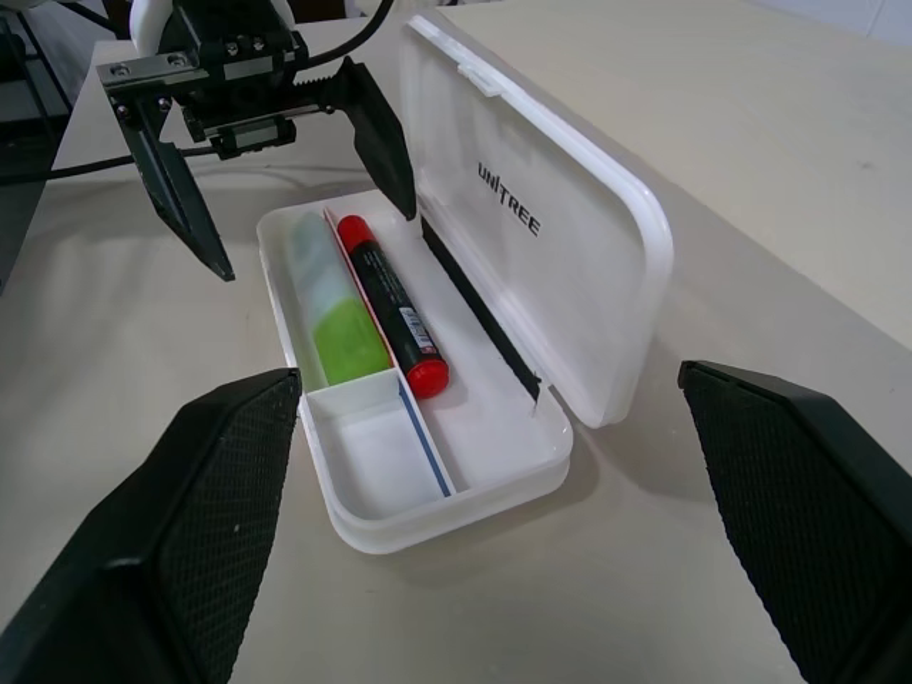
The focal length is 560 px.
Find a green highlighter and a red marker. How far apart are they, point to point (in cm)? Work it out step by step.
Green highlighter: pixel (325, 307), depth: about 23.4 cm
Red marker: pixel (391, 307), depth: about 23.4 cm
Offset across the image: about 2.7 cm
Depth offset = 23.4 - 23.4 = 0.0 cm
Distance = sqrt(offset across the image^2 + depth offset^2) = sqrt(2.7^2 + 0.0^2) = 2.7 cm
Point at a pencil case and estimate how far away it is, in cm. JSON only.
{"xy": [469, 355], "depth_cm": 23.7}
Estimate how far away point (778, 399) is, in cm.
7.6
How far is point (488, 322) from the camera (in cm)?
24.3
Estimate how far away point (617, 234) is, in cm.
14.8
